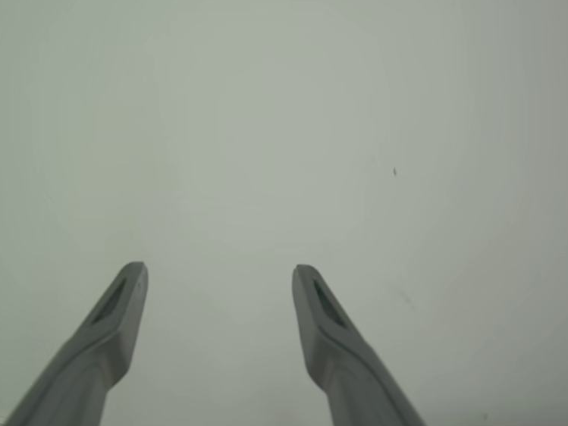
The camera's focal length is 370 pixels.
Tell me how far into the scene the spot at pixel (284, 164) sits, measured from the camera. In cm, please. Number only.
51.8
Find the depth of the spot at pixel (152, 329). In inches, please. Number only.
22.8
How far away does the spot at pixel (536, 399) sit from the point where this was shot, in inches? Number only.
20.6
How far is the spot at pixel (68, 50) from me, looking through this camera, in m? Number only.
0.529
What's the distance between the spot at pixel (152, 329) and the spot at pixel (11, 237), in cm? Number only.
30.6
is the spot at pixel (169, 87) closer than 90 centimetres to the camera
Yes
